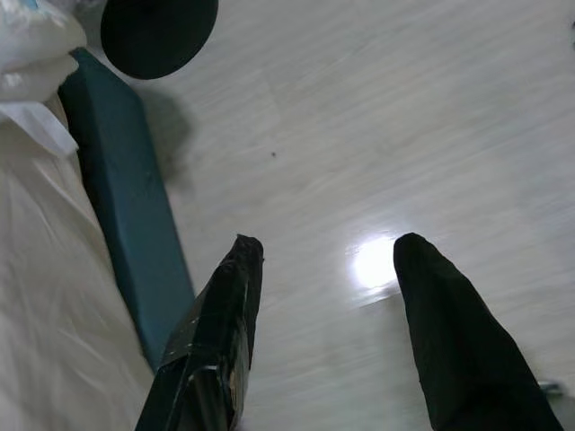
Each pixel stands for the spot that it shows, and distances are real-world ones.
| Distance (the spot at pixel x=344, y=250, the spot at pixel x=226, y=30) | 64.1 cm |
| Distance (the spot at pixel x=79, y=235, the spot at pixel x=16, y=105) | 18.1 cm |
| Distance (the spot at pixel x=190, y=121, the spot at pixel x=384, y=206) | 53.8 cm |
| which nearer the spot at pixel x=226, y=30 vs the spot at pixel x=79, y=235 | the spot at pixel x=79, y=235 |
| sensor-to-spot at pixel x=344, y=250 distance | 75.8 cm |
